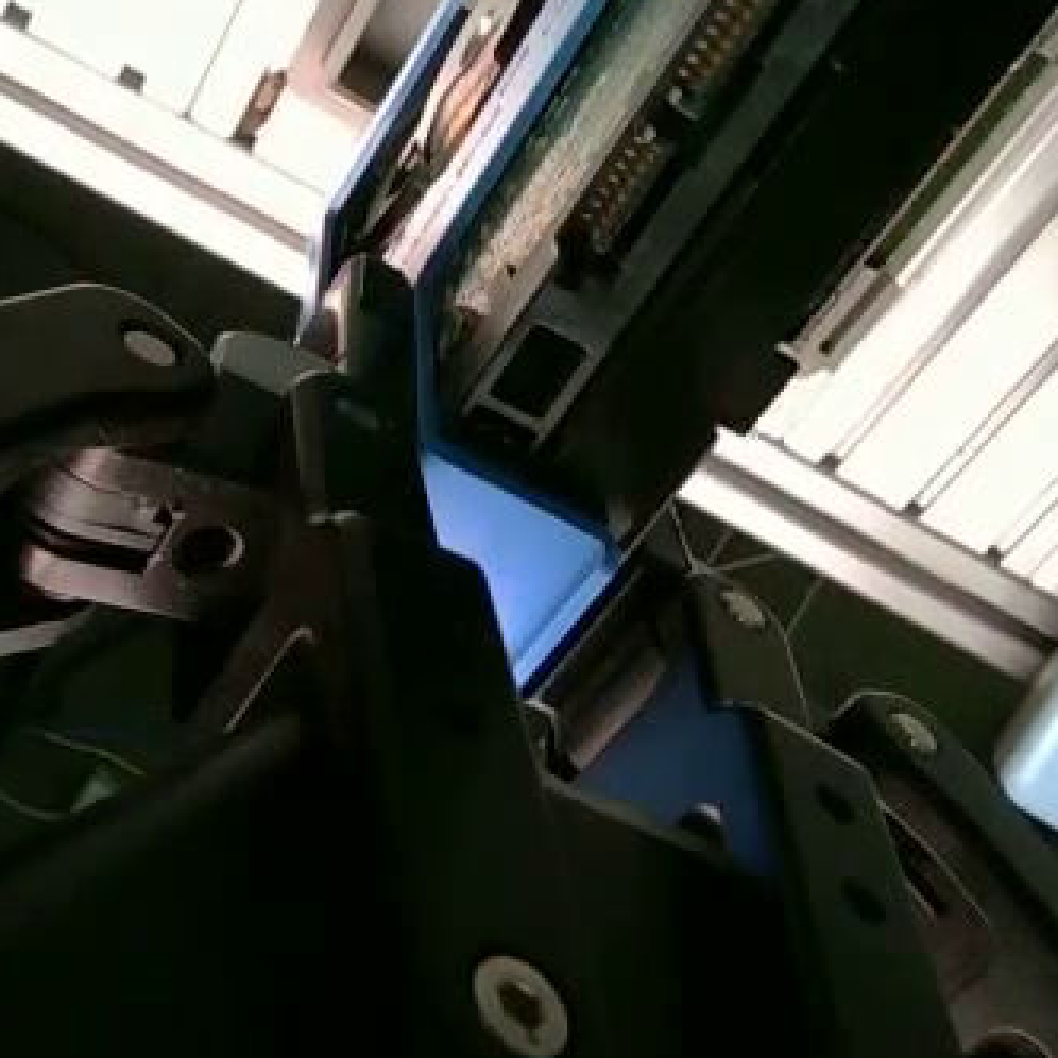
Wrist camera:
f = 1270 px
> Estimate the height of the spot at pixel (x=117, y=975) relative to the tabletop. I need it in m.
0.367 m.
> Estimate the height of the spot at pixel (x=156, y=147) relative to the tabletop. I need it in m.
0.000 m.
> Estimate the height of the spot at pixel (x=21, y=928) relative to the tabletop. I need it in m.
0.366 m.
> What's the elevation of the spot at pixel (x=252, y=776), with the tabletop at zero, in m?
0.349 m.
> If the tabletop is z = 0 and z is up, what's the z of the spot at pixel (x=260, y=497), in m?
0.314 m.
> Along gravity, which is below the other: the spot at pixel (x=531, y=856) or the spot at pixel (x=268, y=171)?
The spot at pixel (x=268, y=171).
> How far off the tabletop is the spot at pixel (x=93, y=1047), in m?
0.371 m.
